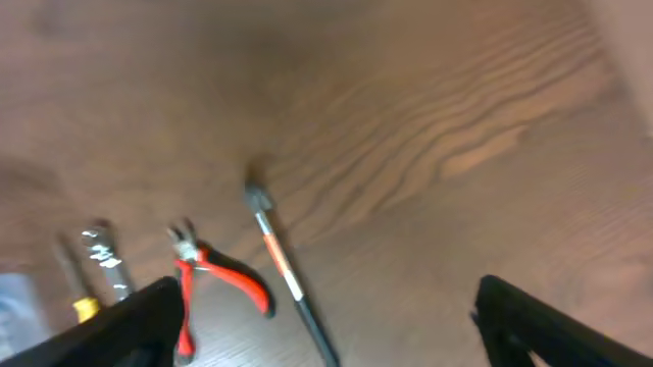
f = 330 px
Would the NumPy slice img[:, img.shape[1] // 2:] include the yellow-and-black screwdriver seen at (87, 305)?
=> no
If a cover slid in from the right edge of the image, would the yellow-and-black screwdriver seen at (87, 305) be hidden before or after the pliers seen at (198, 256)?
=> after
